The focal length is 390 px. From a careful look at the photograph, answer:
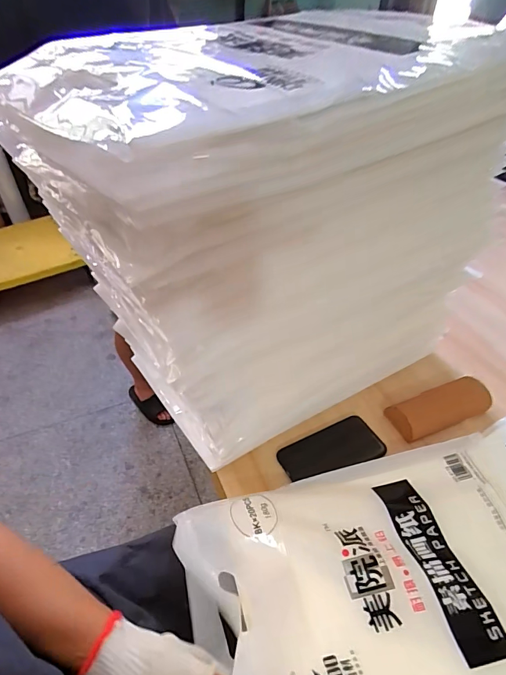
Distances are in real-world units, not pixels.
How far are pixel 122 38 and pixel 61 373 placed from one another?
1.58m

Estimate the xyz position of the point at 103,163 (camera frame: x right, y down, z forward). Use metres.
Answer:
(-0.087, -0.097, 0.237)

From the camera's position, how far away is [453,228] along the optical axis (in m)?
0.49

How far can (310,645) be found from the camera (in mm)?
352

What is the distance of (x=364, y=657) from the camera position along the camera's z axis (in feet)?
1.16

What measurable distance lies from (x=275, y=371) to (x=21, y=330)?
5.861 ft

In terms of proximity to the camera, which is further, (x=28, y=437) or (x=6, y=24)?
(x=28, y=437)

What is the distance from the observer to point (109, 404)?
5.315ft

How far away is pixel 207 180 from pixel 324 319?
215 mm

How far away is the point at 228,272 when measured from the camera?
31.0 centimetres

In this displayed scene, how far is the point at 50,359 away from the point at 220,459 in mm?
1538

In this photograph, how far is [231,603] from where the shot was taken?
1.187ft

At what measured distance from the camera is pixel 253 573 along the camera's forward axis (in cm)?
38.7

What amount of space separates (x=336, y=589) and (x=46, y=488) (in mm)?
1239

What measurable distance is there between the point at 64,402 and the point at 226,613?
4.742 ft

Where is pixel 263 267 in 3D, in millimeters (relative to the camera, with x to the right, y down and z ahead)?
(7, -53, 330)

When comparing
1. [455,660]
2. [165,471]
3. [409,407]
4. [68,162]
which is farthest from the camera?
[165,471]

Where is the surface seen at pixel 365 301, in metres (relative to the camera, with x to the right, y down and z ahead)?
(0.119, -0.033, 0.439)

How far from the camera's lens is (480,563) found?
0.43 meters

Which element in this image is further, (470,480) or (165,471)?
(165,471)

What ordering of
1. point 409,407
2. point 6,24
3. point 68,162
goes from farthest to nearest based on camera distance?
point 6,24, point 409,407, point 68,162

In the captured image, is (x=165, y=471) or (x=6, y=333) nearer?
(x=165, y=471)

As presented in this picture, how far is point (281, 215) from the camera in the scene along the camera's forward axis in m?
0.31
